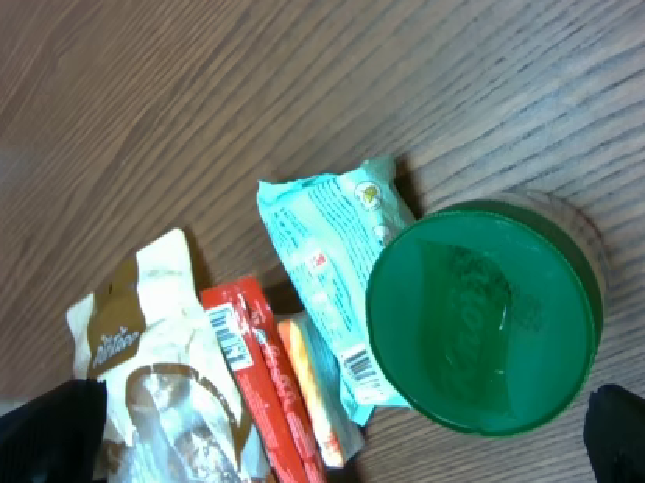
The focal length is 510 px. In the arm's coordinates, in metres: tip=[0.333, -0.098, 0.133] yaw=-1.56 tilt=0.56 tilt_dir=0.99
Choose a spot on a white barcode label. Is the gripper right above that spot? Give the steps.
White barcode label: pixel (222, 317)
Where the gripper would land: (440, 324)
Offset right in the image ≈ -0.124 m
Offset up in the image ≈ -0.030 m
Image right, in the arm's axes = (cos(yaw), sin(yaw)) = (cos(-1.56), sin(-1.56)) = (0.011, -1.000)
Image up, in the arm's axes = (-sin(yaw), cos(yaw)) = (1.000, 0.011)
Move = offset right × image right + offset up × image up = -0.124 × (0.011, -1.000) + (-0.030) × (1.000, 0.011) = (-0.031, 0.124) m
Goal = tip + move = (0.333, -0.098) + (-0.031, 0.124) = (0.302, 0.026) m
Distance to move = √((-0.031)² + 0.124²) = 0.128 m
Lined up (within 0.02 m)? 0.128 ≥ 0.02, so no
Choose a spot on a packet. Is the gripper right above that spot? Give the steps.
Packet: pixel (184, 457)
Where the gripper would land: (440, 324)
Offset right in the image ≈ -0.171 m
Offset up in the image ≈ -0.128 m
Image right, in the arm's axes = (cos(yaw), sin(yaw)) = (cos(-1.56), sin(-1.56)) = (0.011, -1.000)
Image up, in the arm's axes = (-sin(yaw), cos(yaw)) = (1.000, 0.011)
Move = offset right × image right + offset up × image up = -0.171 × (0.011, -1.000) + (-0.128) × (1.000, 0.011) = (-0.130, 0.170) m
Goal = tip + move = (0.333, -0.098) + (-0.130, 0.170) = (0.203, 0.072) m
Distance to move = √((-0.130)² + 0.170²) = 0.214 m
Lined up (within 0.02 m)? 0.214 ≥ 0.02, so no
